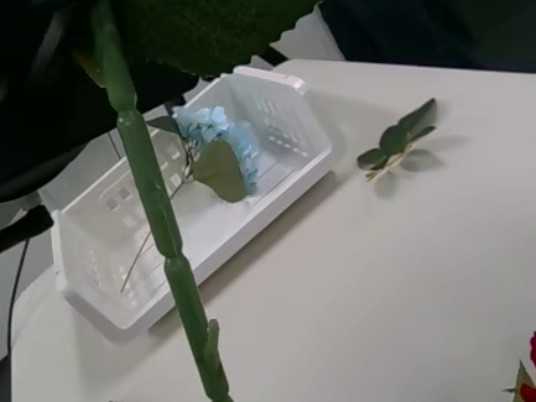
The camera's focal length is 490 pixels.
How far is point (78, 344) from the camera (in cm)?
67.0
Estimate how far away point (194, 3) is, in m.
0.08
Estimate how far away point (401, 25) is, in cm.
111.4
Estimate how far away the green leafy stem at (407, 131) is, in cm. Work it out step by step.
True size ≈ 11.9 cm
Opposite edges: (366, 170), (436, 105)
Apparent size = √((436 - 366)² + (170 - 105)²) = 96 px
Distance = focal length · true size / apparent size = 490 · 11.9 / 96 = 60.7 cm
